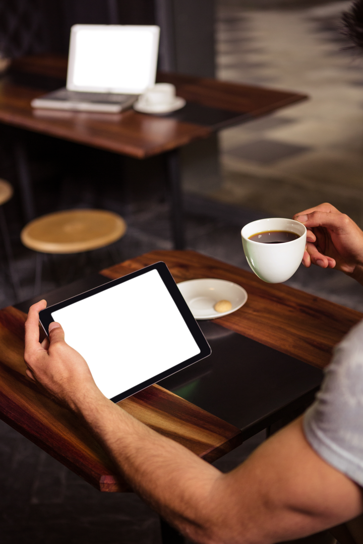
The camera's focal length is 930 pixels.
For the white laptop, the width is 0.3 meters.
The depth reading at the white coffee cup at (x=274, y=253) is 1.5 meters.
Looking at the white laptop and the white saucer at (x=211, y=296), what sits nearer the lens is the white saucer.
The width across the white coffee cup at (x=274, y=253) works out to 0.1 meters.
